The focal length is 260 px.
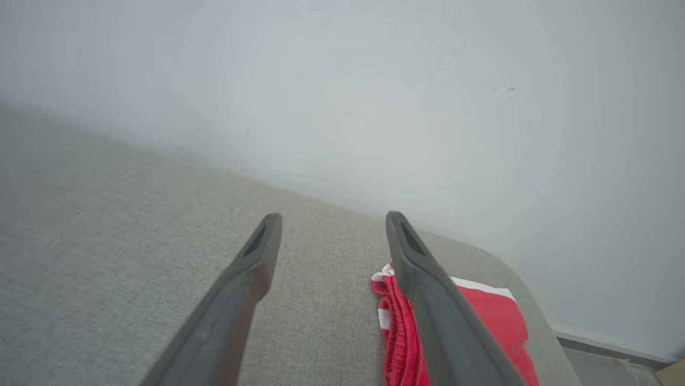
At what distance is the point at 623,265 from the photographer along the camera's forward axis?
52.0cm

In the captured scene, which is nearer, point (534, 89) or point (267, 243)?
point (267, 243)

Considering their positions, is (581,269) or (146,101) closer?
(146,101)

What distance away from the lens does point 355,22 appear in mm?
361

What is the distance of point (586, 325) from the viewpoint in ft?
2.046

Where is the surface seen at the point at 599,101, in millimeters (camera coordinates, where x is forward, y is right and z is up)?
(373, 382, 167)

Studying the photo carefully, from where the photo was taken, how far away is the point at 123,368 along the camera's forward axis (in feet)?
0.505

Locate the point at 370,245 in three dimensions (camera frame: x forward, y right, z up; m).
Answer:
(0.318, 0.031, -0.040)

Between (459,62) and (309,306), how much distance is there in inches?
15.24

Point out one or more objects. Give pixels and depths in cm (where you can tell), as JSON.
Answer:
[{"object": "folded red garment", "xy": [487, 316]}, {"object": "pale wall", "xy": [374, 80], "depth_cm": 39.8}]

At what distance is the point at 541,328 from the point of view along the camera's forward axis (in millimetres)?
316

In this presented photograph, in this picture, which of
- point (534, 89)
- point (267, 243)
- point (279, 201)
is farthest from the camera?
point (534, 89)

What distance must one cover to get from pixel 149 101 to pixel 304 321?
0.489m

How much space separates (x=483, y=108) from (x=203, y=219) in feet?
1.384

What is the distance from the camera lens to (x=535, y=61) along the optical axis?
36.0cm

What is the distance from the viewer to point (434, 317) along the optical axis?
0.069 meters

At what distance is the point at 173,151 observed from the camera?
0.501 m

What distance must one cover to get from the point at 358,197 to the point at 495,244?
302 millimetres
